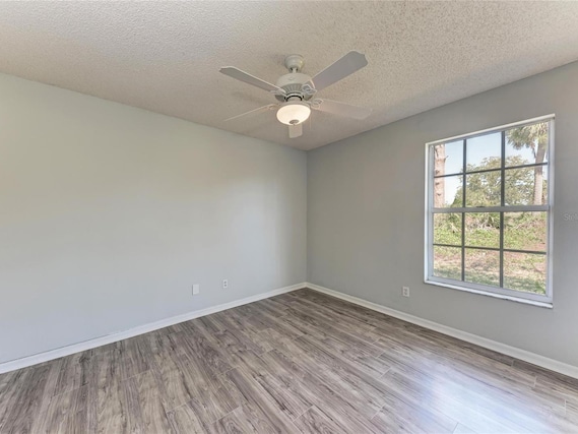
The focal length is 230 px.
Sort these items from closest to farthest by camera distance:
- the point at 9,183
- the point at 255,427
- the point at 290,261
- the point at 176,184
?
the point at 255,427 < the point at 9,183 < the point at 176,184 < the point at 290,261

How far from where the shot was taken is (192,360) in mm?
2088

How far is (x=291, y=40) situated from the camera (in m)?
1.62

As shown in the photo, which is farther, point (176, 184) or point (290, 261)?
point (290, 261)

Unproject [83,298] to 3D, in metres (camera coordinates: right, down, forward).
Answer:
(-2.03, 0.80, 2.18)

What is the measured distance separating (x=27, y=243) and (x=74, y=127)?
1.14m

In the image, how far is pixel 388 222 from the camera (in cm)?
321

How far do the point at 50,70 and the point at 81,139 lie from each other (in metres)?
0.58

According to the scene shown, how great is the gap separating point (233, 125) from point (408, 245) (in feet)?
8.97

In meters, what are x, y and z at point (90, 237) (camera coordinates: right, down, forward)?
(-1.99, 0.20, 2.23)

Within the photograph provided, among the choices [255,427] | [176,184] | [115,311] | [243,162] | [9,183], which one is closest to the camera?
[255,427]

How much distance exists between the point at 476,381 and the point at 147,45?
3527 millimetres

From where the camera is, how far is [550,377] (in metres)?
1.98

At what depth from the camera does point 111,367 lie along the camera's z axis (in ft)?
6.35

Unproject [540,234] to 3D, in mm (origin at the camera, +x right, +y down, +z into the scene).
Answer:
(2238, 155, 2241)

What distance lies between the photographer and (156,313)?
2.64 m

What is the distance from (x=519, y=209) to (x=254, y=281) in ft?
10.4

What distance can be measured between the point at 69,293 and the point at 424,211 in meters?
3.86

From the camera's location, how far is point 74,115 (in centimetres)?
214

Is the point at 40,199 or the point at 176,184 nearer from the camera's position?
the point at 40,199

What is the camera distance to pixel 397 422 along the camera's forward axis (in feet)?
5.05

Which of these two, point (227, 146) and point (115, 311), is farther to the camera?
point (227, 146)

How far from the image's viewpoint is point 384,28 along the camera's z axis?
5.18ft
